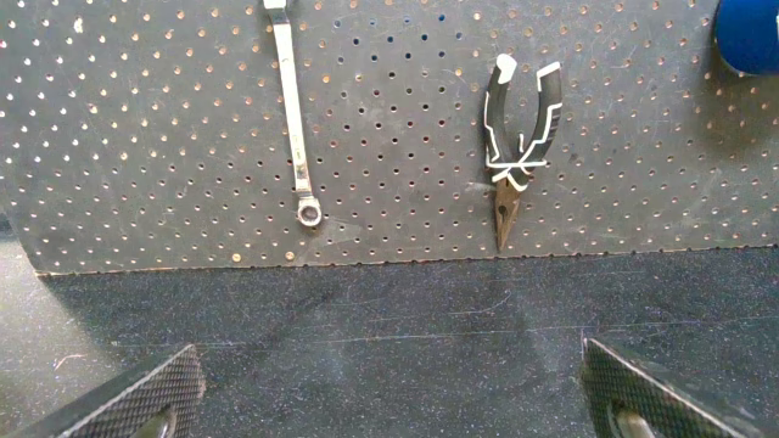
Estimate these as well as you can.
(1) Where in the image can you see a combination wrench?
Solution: column 290, row 99
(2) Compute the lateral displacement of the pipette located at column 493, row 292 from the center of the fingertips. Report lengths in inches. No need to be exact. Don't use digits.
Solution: not in view
